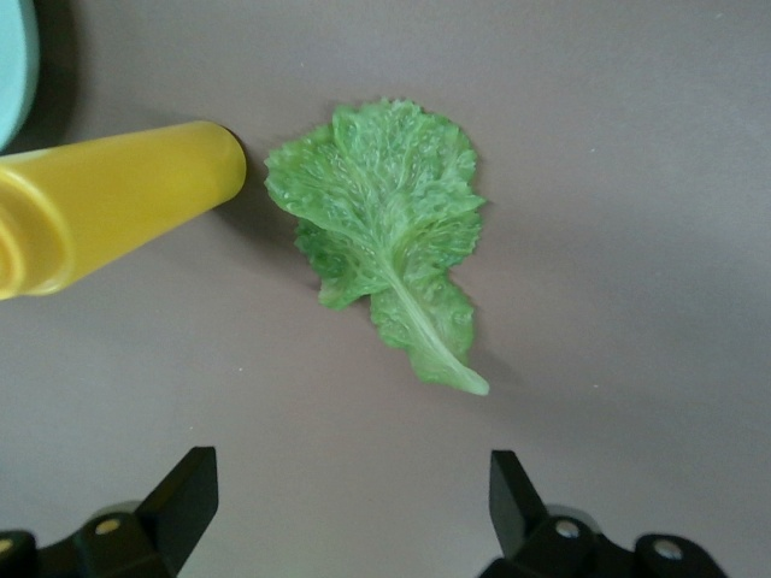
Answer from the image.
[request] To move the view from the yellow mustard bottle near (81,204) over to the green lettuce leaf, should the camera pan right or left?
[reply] Right.
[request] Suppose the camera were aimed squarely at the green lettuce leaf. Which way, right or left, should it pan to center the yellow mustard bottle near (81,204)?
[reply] Left.
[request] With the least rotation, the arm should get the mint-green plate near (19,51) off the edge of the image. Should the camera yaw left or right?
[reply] Right.
